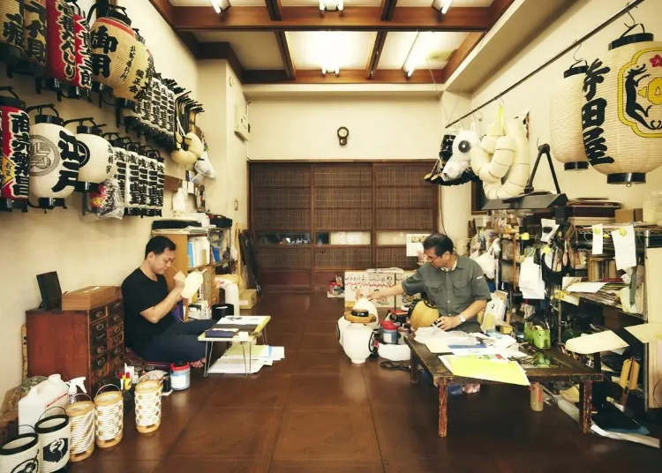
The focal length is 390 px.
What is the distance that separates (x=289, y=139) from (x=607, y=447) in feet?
20.2

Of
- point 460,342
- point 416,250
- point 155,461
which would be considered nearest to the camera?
point 155,461

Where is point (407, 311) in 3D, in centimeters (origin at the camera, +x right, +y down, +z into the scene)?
(82, 80, 421)

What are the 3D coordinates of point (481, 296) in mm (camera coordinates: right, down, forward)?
(1228, 486, 3209)

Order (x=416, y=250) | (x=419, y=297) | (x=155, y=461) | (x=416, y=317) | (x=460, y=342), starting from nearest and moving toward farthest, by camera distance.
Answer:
1. (x=155, y=461)
2. (x=460, y=342)
3. (x=416, y=317)
4. (x=419, y=297)
5. (x=416, y=250)

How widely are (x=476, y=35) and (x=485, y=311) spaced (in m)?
3.55

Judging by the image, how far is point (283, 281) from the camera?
712cm

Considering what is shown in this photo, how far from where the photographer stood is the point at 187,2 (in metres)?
4.54

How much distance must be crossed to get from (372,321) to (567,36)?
11.4ft

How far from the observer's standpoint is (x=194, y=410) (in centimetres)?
264

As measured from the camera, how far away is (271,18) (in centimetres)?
456

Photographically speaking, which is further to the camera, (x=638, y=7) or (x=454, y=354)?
(x=638, y=7)

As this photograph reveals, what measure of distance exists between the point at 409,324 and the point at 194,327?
196 centimetres

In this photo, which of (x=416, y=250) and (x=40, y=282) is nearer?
(x=40, y=282)

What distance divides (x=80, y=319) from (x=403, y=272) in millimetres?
4731

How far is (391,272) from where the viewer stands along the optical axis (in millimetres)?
5949

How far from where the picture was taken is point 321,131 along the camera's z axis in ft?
23.2

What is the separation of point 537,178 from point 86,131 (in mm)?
4501

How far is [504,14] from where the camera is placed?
4.38m

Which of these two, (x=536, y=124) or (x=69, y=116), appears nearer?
(x=69, y=116)

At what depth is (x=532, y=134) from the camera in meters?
4.71

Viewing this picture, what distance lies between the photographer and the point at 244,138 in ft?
21.9

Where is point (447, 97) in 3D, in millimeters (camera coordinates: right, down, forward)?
(1993, -2387, 6754)
